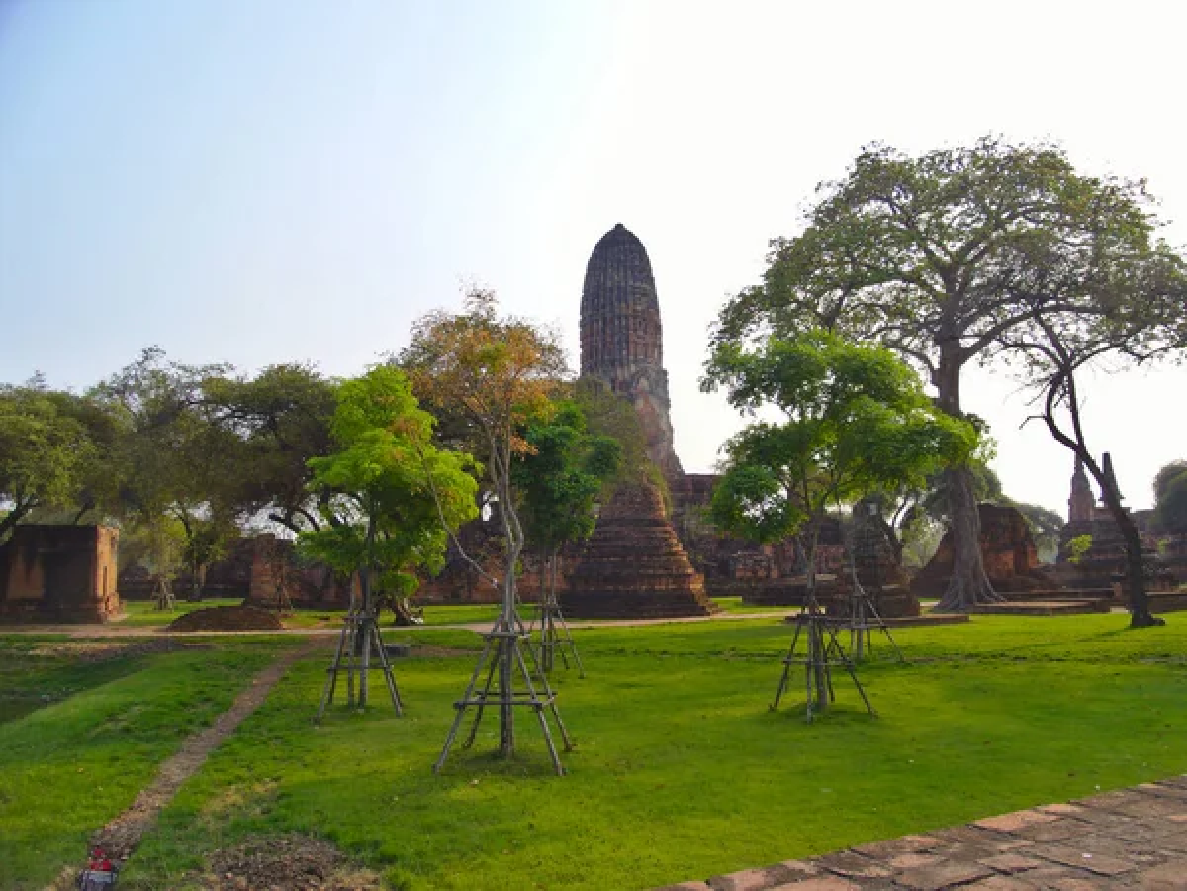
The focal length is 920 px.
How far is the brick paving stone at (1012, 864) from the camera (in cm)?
524.2
